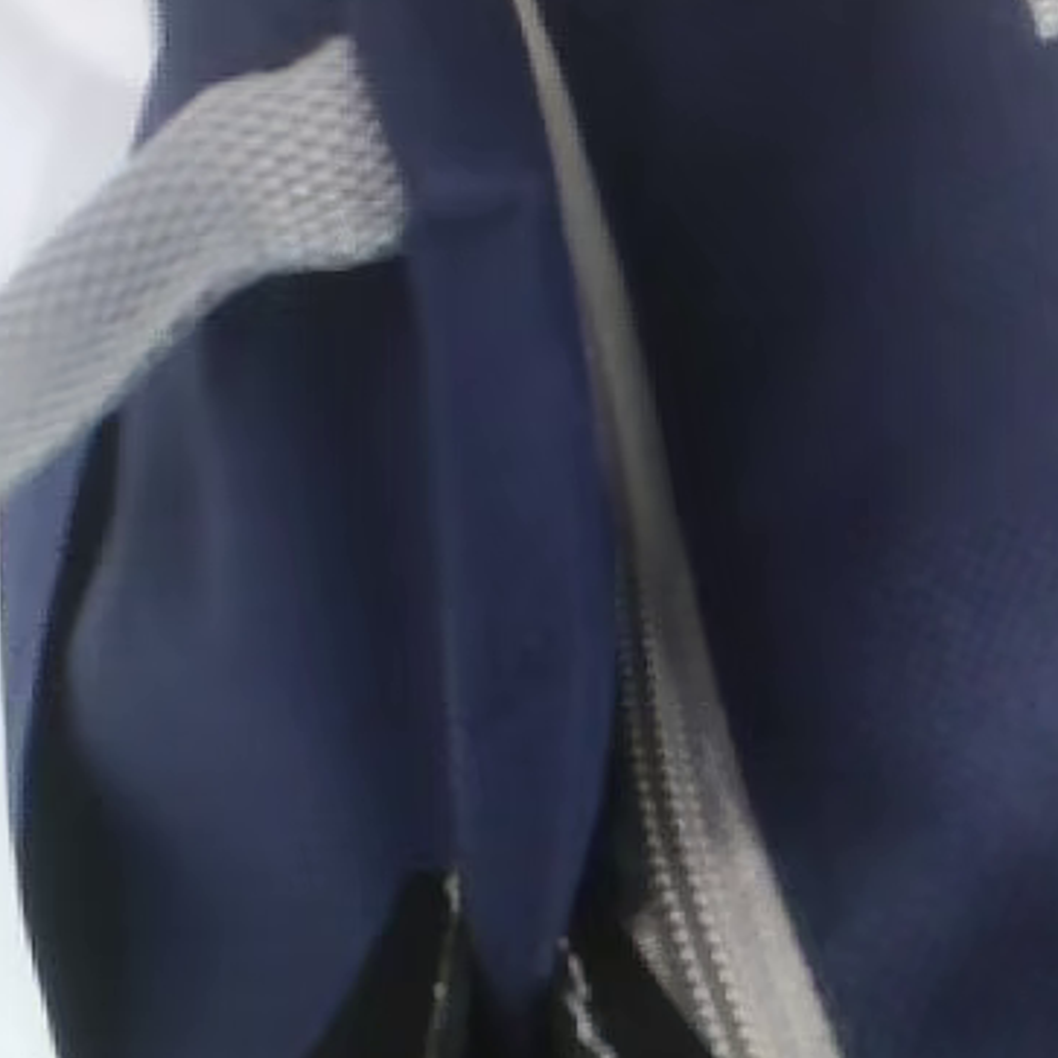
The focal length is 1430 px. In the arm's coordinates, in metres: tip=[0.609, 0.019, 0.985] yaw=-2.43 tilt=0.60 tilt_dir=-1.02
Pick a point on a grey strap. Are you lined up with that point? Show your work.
Grey strap: at (272, 176)
Going straight down, the gripper lands at: (502, 986)
Offset right in the image ~ -0.022 m
Offset up in the image ~ 0.073 m
Image right, in the arm's axes = (cos(yaw), sin(yaw)) = (cos(-2.43), sin(-2.43)) = (-0.757, -0.653)
Image up, in the arm's axes = (-sin(yaw), cos(yaw)) = (0.653, -0.757)
Move = offset right * image right + offset up * image up = -0.022 * (-0.757, -0.653) + 0.073 * (0.653, -0.757) = (0.064, -0.041) m
New position = tip + move = (0.609, 0.019) + (0.064, -0.041) = (0.673, -0.022) m
Length of the move = sqrt(0.064**2 + (-0.041)**2) = 0.076 m
Lined up (within 0.02 m)? 0.076 >= 0.02, so no
